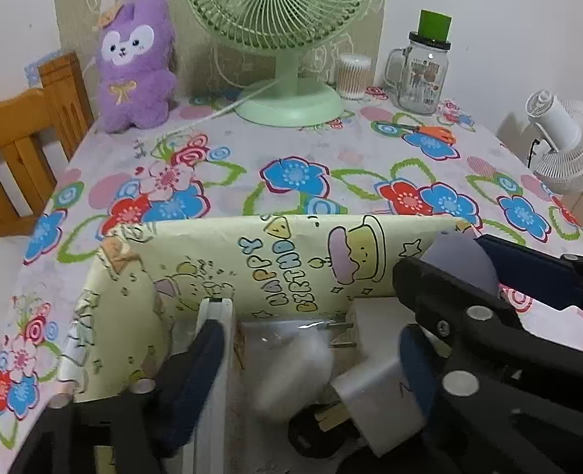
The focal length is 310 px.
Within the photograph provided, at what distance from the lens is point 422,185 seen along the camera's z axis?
0.336 meters

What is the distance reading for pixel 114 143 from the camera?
0.401 metres

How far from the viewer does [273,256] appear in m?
0.157

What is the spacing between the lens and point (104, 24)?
0.339 metres

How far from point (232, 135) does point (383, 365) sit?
35.8cm

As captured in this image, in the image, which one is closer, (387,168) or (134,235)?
(134,235)

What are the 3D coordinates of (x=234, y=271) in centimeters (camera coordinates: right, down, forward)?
(-3.0, 1.8, 16.1)

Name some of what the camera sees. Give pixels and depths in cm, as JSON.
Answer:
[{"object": "white charger plug", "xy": [382, 401], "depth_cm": 12.6}]

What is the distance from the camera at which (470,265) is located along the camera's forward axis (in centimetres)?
11.0

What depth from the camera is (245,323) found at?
19.7 cm

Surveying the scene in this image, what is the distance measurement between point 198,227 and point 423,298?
106 millimetres

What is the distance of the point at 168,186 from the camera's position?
32.5 cm

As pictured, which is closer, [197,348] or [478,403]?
[478,403]

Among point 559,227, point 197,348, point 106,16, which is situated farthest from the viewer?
point 106,16

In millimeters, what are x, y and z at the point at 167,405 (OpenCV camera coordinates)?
(-33, 43, 67)

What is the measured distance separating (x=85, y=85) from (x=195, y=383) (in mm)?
596

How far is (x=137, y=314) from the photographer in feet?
0.499

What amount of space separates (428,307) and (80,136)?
1.981 feet
